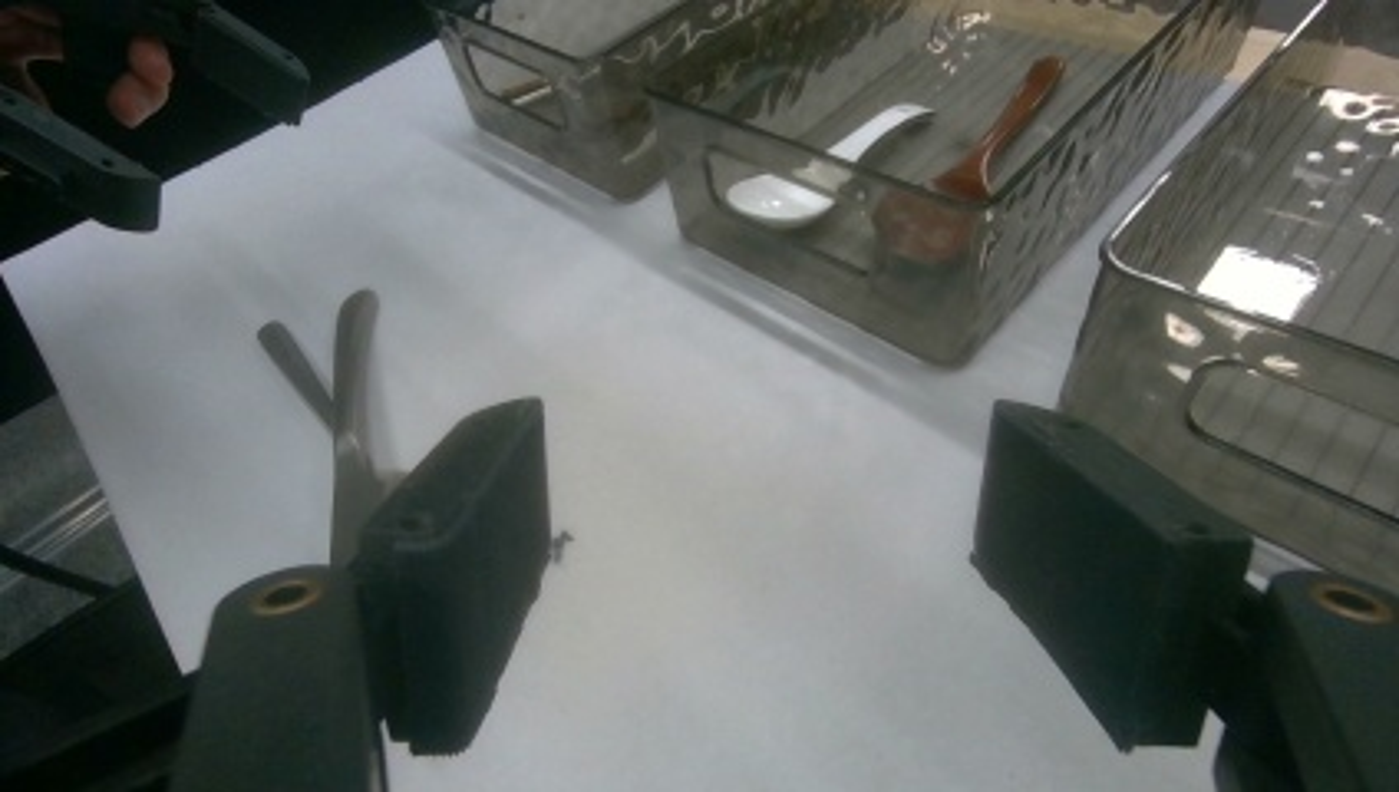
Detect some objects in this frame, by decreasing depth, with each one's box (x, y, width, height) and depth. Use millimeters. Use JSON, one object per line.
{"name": "clear gray plastic bin", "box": [647, 0, 607, 366], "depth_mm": 387}
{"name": "clear gray plastic bin", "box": [422, 0, 334, 201], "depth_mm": 332}
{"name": "white spoon", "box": [726, 106, 208, 125], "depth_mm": 312}
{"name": "brown wooden spoon", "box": [871, 56, 195, 208], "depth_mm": 230}
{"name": "clear gray plastic bin", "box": [1062, 0, 337, 591], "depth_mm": 173}

